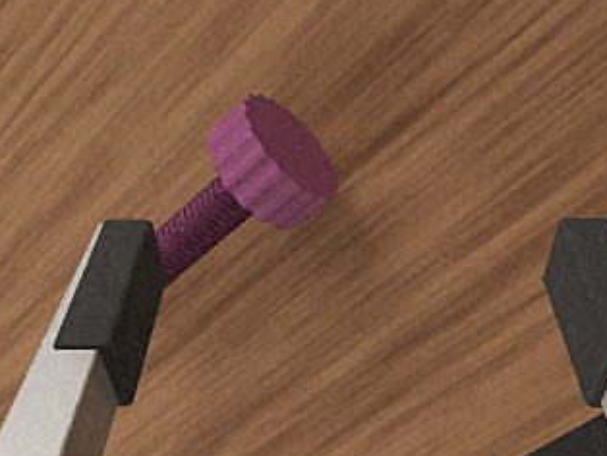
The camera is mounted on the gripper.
1. Could you tell me how far apart the surface at [495, 453] and the bolt at [258, 174] really are? Answer in mm. Reply in plain English.
As the crow flies, the surface at [495, 453] to the bolt at [258, 174] is 157 mm.
2. How far is the bolt at [258, 174] from where the picture was taken? Answer in mm. Reply in plain English.
From the viewpoint of this photo, the bolt at [258, 174] is 207 mm away.
3. Distance, the surface at [198, 449] to the surface at [354, 225]? Answer in mm. Reply in plain English.
Measured point to point, the surface at [198, 449] and the surface at [354, 225] are 141 mm apart.
4. Please compute the straight-line distance between the surface at [486, 132] and the surface at [308, 14]. Answer in mm. Reply in plain English.
Taking depth into account, the surface at [486, 132] and the surface at [308, 14] are 79 mm apart.
5. Distance of the surface at [140, 70] relative to the surface at [184, 120]? Answer in mm. Reply in plain English.
distance from the surface at [184, 120] to the surface at [140, 70] is roughly 28 mm
6. camera to the surface at [198, 449] distance pls
Answer in mm. Reply in plain English.
The distance between the lens and the surface at [198, 449] is 313 mm.
